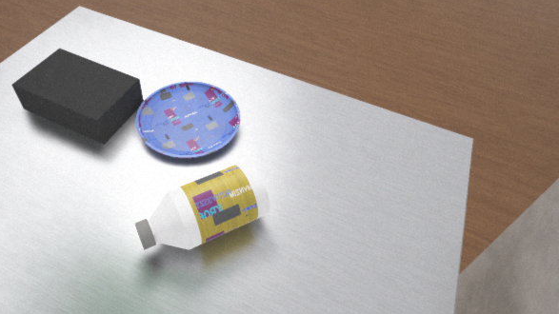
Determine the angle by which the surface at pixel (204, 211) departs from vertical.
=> 57 degrees.
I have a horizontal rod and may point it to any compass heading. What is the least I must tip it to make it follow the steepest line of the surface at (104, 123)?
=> 90 degrees.
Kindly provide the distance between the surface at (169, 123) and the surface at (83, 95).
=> 11.8cm.
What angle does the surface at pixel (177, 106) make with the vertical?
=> 90 degrees.
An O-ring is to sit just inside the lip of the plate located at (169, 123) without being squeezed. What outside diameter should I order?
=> 13.7cm.
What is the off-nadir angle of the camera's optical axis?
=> 38 degrees.
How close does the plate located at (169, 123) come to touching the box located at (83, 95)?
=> 0.7cm.
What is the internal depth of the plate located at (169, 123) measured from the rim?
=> 1.2cm.
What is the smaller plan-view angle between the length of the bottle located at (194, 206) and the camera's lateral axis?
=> 31 degrees.
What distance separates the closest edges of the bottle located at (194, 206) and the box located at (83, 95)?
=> 13.9cm.
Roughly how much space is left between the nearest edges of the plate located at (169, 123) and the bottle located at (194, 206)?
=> 5.1cm.
